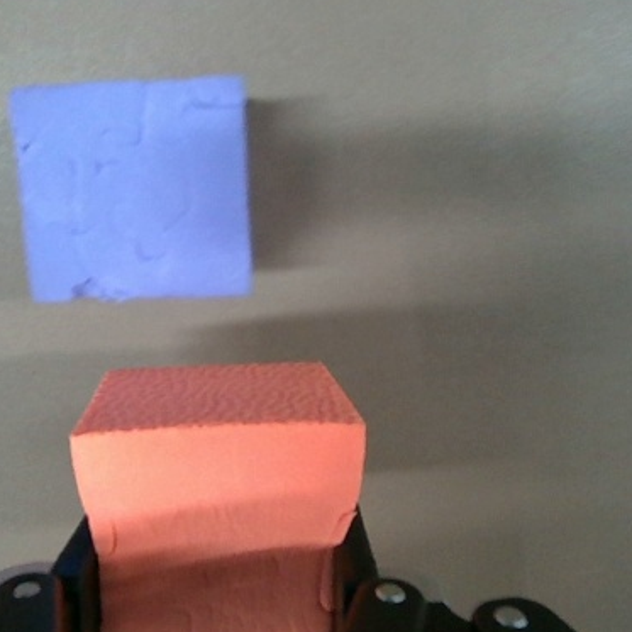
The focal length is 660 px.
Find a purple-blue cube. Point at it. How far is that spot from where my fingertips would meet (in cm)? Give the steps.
Where the fingertips would meet: pixel (225, 558), depth ≈ 16.4 cm
Purple-blue cube: pixel (134, 185), depth ≈ 17.7 cm
Ahead = object depth - fingertip depth = 17.7 - 16.4 = 1.3 cm
Right of the fingertips ≈ -2.5 cm
Down from the fingertips ≈ -9.6 cm
Total distance = √(ahead² + right² + down²) = √(1.3² + (-2.5)² + (-9.6)²) = 10.0 cm
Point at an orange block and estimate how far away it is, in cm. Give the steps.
Location: (221, 471)
Opposite edges: (94, 536), (343, 536)
Apparent size = 343 - 94 = 249 px
Physical size ≈ 5.1 cm
Distance from the camera = focal length · physical size / apparent size = 660 · 5.1 / 249 = 13.5 cm
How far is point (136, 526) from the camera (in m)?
0.131
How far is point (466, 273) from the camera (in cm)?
24.4
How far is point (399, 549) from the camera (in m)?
0.271
